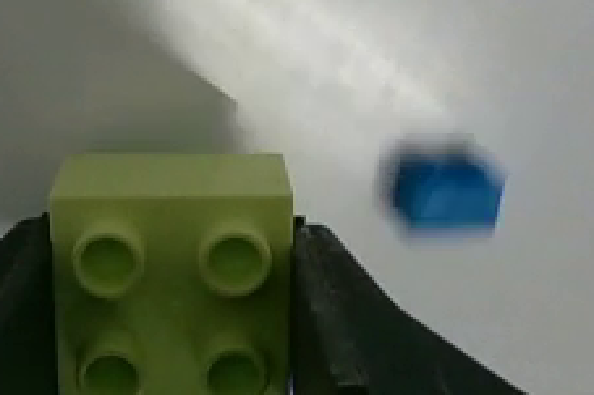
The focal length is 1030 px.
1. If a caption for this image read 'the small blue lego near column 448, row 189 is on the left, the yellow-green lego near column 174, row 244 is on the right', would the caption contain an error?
yes
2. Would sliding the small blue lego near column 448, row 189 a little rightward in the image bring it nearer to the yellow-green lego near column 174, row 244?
no
